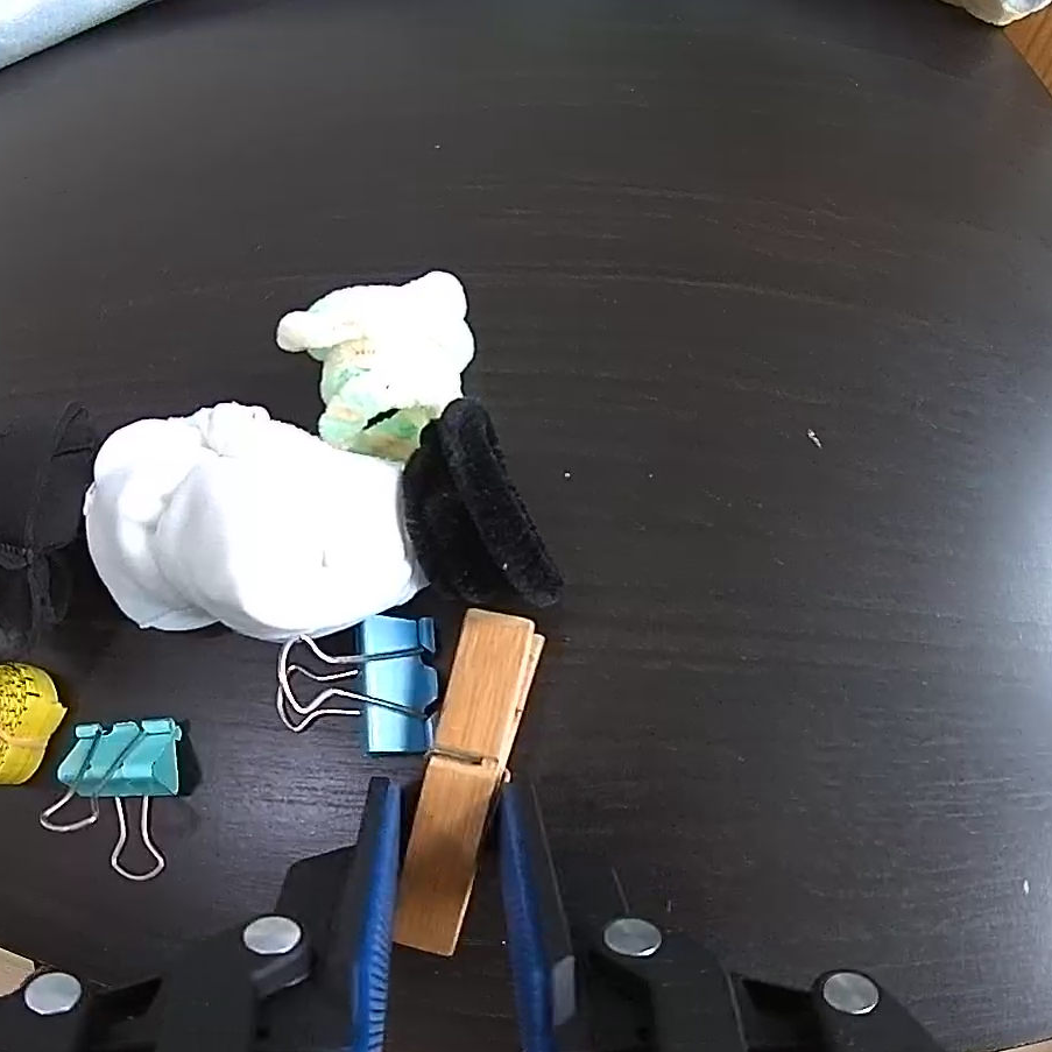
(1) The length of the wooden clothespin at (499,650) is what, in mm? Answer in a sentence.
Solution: A ruler laid along the wooden clothespin at (499,650) would read about 61 mm.
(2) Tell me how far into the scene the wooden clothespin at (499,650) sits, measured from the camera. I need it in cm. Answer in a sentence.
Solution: The camera sees the wooden clothespin at (499,650) at a depth of 12.4 cm.
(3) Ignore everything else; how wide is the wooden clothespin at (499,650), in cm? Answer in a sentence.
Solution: Side to side, the width of the wooden clothespin at (499,650) is about 1.2 cm.
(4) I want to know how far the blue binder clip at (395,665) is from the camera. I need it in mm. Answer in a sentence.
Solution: From where the picture was taken, the blue binder clip at (395,665) is about 130 mm away.
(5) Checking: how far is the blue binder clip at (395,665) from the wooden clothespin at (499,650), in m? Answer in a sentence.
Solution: Measured in 3D, the distance from the blue binder clip at (395,665) to the wooden clothespin at (499,650) is 0.020 m.
